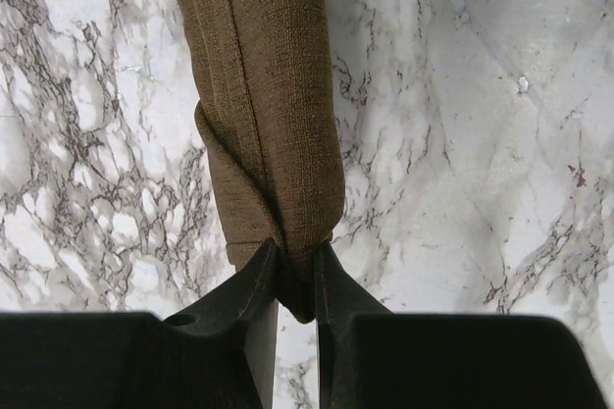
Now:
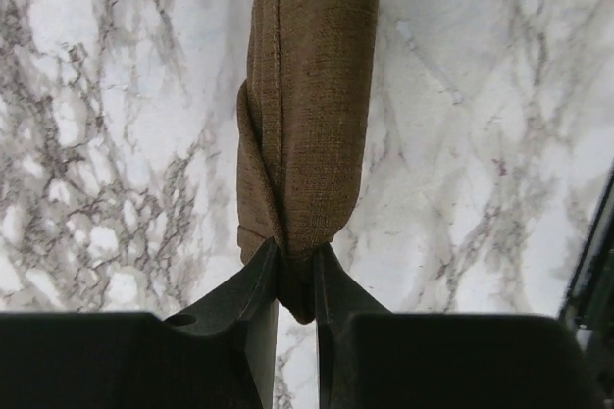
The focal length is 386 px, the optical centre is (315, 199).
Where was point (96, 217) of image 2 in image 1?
[117, 203]
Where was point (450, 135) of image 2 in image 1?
[511, 133]
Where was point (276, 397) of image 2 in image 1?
[296, 404]
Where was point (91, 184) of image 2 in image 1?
[111, 170]
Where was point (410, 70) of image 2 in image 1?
[461, 48]
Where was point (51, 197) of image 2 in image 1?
[76, 181]
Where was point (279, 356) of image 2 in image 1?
[299, 363]
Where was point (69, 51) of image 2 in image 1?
[83, 30]
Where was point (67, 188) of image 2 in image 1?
[89, 173]
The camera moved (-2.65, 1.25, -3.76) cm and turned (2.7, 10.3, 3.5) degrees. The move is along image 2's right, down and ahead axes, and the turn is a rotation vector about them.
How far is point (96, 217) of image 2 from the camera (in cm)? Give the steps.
In image 1: (117, 203)
Lens distortion: small
Corrected for the turn = (117, 203) rotated by (-2.7, -10.3, -3.5) degrees = (20, 239)
Disparity in x = 20 - 96 = -76 px
Pixels from centre = 20 - 315 = -295 px
Depth = (focal length * move right - pixels from centre * move ahead) / disparity = (386 * (-2.65) - (-295) * (-3.76)) / (-76) = (-1022.9 - 1109.2) / (-76) = -2132.1 / (-76) = 28.1 cm
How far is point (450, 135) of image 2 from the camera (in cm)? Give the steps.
In image 1: (511, 133)
Lens distortion: small
Corrected for the turn = (511, 133) rotated by (-2.7, -10.3, -3.5) degrees = (426, 147)
Disparity in x = 426 - 450 = -24 px
Pixels from centre = 426 - 315 = 111 px
Depth = (focal length * move right - pixels from centre * move ahead) / disparity = (386 * (-2.65) - 111 * (-3.76)) / (-24) = (-1022.9 - (-417.36)) / (-24) = -605.54 / (-24) = 25.2 cm
